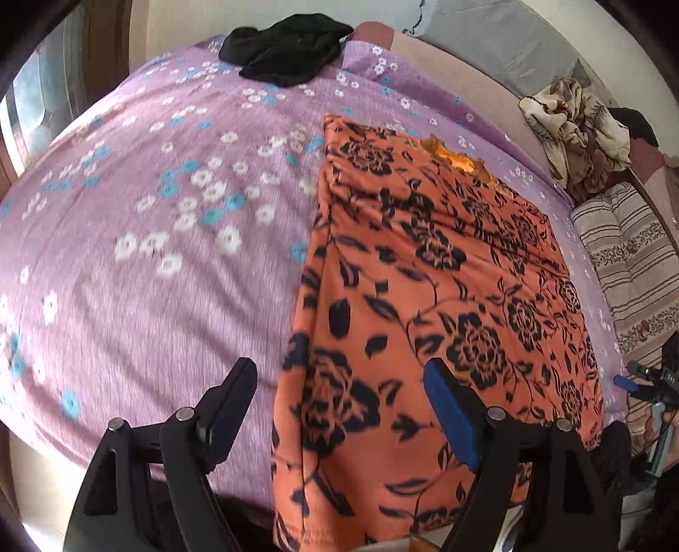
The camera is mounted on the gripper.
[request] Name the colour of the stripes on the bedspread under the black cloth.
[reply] It has small flowers, not stripes.
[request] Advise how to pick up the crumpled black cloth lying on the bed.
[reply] Pinch a raised fold of the black cloth and lift it gently, without catching the bedspread beneath.
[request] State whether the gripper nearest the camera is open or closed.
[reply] It's open.
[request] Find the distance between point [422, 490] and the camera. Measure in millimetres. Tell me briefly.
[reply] Maybe 134 mm.
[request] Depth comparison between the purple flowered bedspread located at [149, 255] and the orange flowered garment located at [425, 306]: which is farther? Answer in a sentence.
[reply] The orange flowered garment is further.
